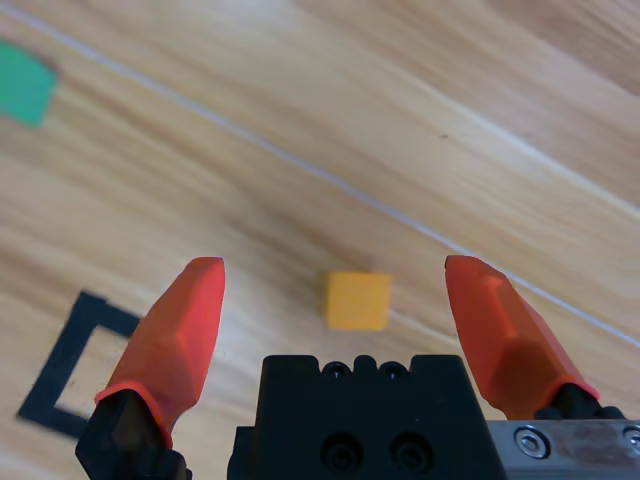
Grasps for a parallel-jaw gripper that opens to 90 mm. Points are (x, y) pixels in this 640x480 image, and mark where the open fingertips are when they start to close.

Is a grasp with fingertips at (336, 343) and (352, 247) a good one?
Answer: Yes

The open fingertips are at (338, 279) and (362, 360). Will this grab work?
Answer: No

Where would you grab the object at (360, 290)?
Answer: [[308, 292], [391, 298]]

